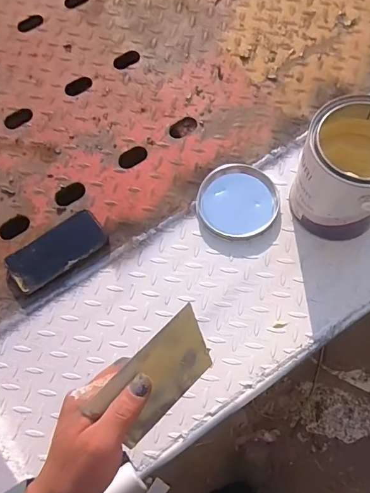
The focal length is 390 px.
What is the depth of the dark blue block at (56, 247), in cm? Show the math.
Edges: (11, 280), (99, 224)
Real size ≈ 17.0 cm
Size in pixels = √((99 − 11)² + (280 − 224)²) = 104 px
Depth = focal length × real size / size in pixels = 390 × 17.0 / 104 = 63.8 cm
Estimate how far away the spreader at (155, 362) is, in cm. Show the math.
Edges: (84, 415), (191, 307)
Real size ≈ 14.4 cm
Size in pixels = √((191 − 84)² + (415 − 307)²) = 152 px
Depth = focal length × real size / size in pixels = 390 × 14.4 / 152 = 36.9 cm
